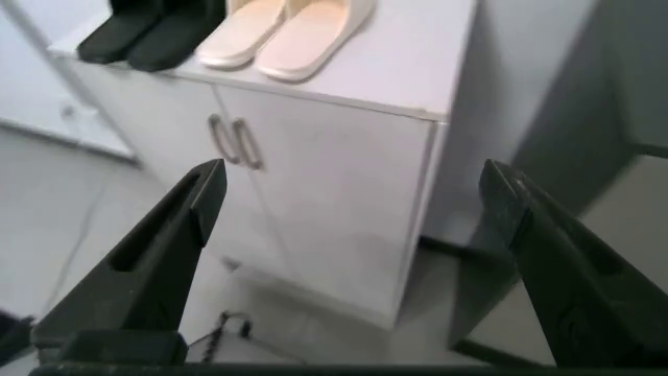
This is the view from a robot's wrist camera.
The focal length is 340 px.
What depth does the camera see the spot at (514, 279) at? 476 millimeters.
